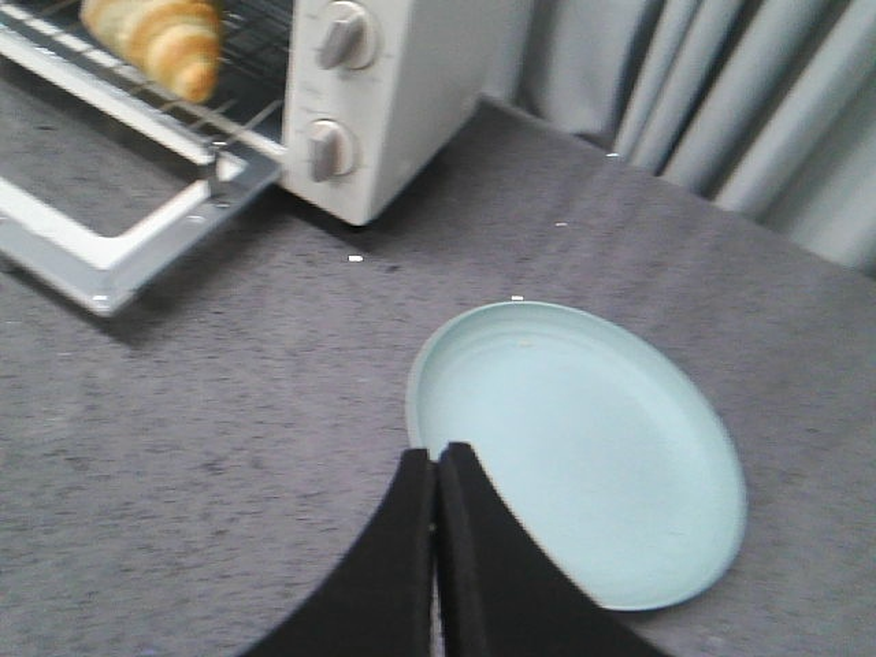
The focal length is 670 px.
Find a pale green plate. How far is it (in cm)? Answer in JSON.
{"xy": [607, 452], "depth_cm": 41.2}
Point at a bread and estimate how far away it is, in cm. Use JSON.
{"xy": [169, 37], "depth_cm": 39.9}
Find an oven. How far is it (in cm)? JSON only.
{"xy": [338, 96], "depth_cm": 39.4}
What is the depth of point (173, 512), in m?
0.322
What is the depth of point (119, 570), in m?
0.300
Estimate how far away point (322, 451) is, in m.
0.366
